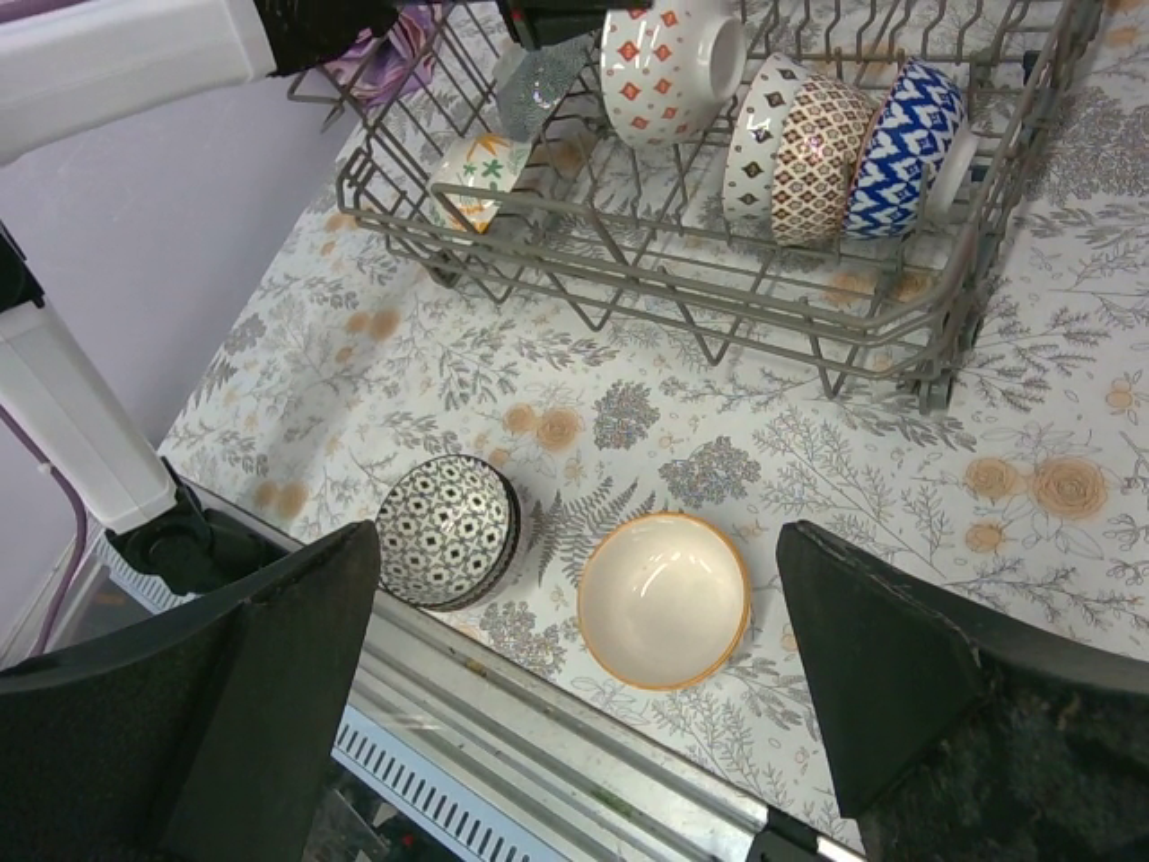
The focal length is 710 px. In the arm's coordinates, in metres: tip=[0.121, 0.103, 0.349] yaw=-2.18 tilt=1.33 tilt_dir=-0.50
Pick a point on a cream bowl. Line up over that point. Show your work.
Cream bowl: pixel (665, 588)
Spot straight below the gripper: (812, 681)
Offset right in the image ≈ -0.085 m
Offset up in the image ≈ 0.061 m
Image right, in the arm's axes = (cos(yaw), sin(yaw)) = (cos(-2.18), sin(-2.18)) = (-0.572, -0.820)
Image up, in the arm's axes = (-sin(yaw), cos(yaw)) = (0.820, -0.572)
Move = offset right · image right + offset up · image up = -0.085 · (-0.572, -0.820) + 0.061 · (0.820, -0.572) = (0.099, 0.035) m
Target = tip + move = (0.121, 0.103) + (0.099, 0.035) = (0.220, 0.138) m
Distance to move = √(0.099² + 0.035²) = 0.105 m
Lined up before the move (within 0.02 m)? 0.105 ≥ 0.02, so no
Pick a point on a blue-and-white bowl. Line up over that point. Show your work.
Blue-and-white bowl: pixel (923, 112)
Spot straight below the gripper: (812, 681)
Offset right in the image ≈ 0.120 m
Offset up in the image ≈ 0.298 m
Image right, in the arm's axes = (cos(yaw), sin(yaw)) = (cos(-2.18), sin(-2.18)) = (-0.572, -0.820)
Image up, in the arm's axes = (-sin(yaw), cos(yaw)) = (0.820, -0.572)
Move = offset right · image right + offset up · image up = 0.120 · (-0.572, -0.820) + 0.298 · (0.820, -0.572) = (0.176, -0.269) m
Target = tip + move = (0.121, 0.103) + (0.176, -0.269) = (0.297, -0.166) m
Distance to move = √(0.176² + (-0.269)²) = 0.321 m
Lined up before the move (within 0.02 m)? 0.321 ≥ 0.02, so no
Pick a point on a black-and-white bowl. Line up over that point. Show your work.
Black-and-white bowl: pixel (449, 519)
Spot straight below the gripper: (812, 681)
Offset right in the image ≈ -0.235 m
Offset up in the image ≈ 0.117 m
Image right, in the arm's axes = (cos(yaw), sin(yaw)) = (cos(-2.18), sin(-2.18)) = (-0.572, -0.820)
Image up, in the arm's axes = (-sin(yaw), cos(yaw)) = (0.820, -0.572)
Move = offset right · image right + offset up · image up = -0.235 · (-0.572, -0.820) + 0.117 · (0.820, -0.572) = (0.230, 0.126) m
Target = tip + move = (0.121, 0.103) + (0.230, 0.126) = (0.351, 0.229) m
Distance to move = √(0.230² + 0.126²) = 0.262 m
Lined up before the move (within 0.02 m)? 0.262 ≥ 0.02, so no
